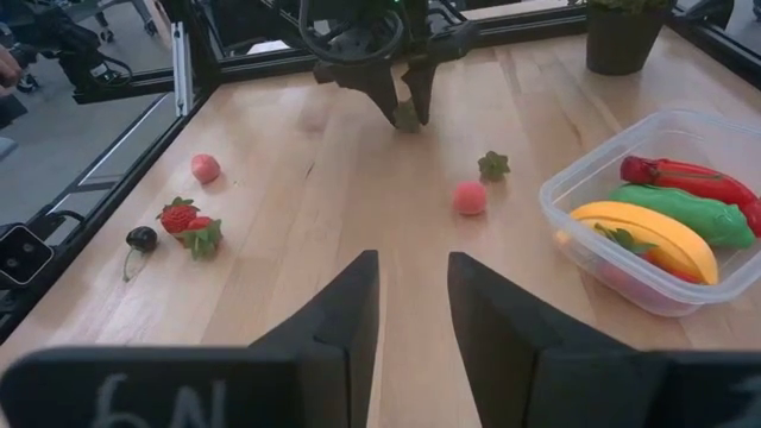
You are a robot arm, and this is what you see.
<question>If the arm was aimed at the pink fruit at <469, 202> but stopped at the banana at <683, 255>, on which side of its target did it miss, left or right?
[A] left
[B] right</question>
<answer>[B]</answer>
<question>Would pushing the red pepper at <664, 172> toward the gripper mean moving it leftward in the camera's view?
[A] yes
[B] no</question>
<answer>[A]</answer>
<question>If the arm is centered on the banana at <683, 255> and needs to be centered on the pink fruit at <469, 202>, does it move right or left in the camera view?
[A] right
[B] left</question>
<answer>[B]</answer>
<question>If the robot kept only the left half of the image, would the green oblong veg at <711, 218> still be visible?
[A] no
[B] yes</question>
<answer>[A]</answer>
<question>If the items were numbered upward starting from the bottom of the picture, which of the red pepper at <664, 172> or the banana at <683, 255> gets the larger number?
[A] the red pepper
[B] the banana</question>
<answer>[A]</answer>
<question>If an object sitting exactly at the photo's centre swapped places with the green oblong veg at <711, 218>, which way would the green oblong veg at <711, 218> move, left or right?
[A] right
[B] left</question>
<answer>[B]</answer>
